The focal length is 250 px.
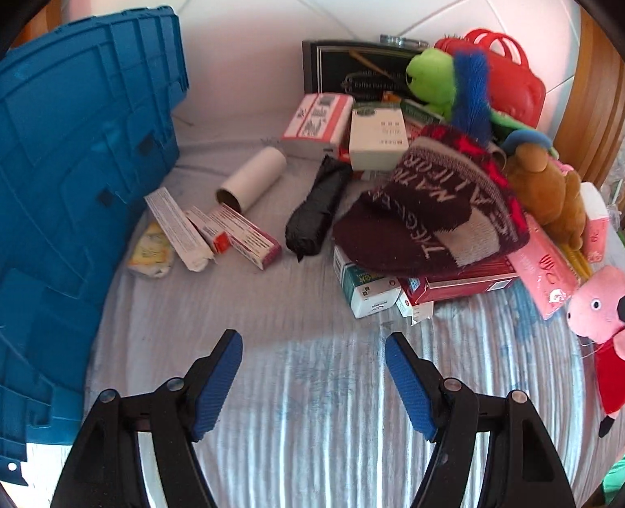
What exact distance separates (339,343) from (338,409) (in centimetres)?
5.8

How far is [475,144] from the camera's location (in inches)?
6.96

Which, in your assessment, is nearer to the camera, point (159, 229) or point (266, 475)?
point (266, 475)

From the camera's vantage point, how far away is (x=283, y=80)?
0.487 metres

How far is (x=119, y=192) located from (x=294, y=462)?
1.064 feet

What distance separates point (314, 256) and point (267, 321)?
0.080 metres

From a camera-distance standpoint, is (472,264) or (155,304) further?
(155,304)

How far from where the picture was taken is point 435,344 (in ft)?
0.651

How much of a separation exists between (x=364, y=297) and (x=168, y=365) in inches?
7.46

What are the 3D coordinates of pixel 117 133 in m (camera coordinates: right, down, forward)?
(-0.216, -0.139, 0.192)

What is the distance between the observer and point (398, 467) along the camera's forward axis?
13.5cm

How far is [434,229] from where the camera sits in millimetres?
157

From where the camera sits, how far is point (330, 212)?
0.268 m

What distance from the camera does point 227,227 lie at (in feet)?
0.877

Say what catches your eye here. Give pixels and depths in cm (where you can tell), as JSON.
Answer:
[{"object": "dark knit hat", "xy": [430, 214], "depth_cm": 16.4}, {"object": "blue crate", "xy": [68, 197]}]

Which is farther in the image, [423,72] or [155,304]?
[423,72]

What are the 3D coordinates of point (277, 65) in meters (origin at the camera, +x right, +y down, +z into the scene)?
(-0.080, -0.437, 0.455)

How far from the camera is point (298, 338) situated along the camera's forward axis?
0.688 ft
